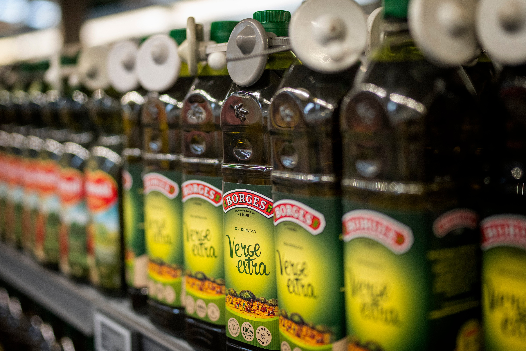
Which is further off, the plastic bottle of olive oil seen at (164, 178) or the green bottle cap seen at (274, 21)?
=> plastic bottle of olive oil
Now find how far the green bottle cap seen at (274, 21) is from the plastic bottle of olive oil seen at (164, 178). [cm] Digits only.
=> 18.5
Can you estimate how wide the red label banner seen at (377, 229) actually is, in cm? Digits only.
=> 1.9
size check: the plastic bottle of olive oil seen at (164, 178) or the grey plastic security cap seen at (246, 47), which wins?
=> plastic bottle of olive oil
Give an estimate of the overall length of the green bottle cap seen at (274, 21). [cm] Digits only.
=> 2.9
Please tell me how long the green and yellow label seen at (203, 249) is. [cm] Digits only.
=> 12.5
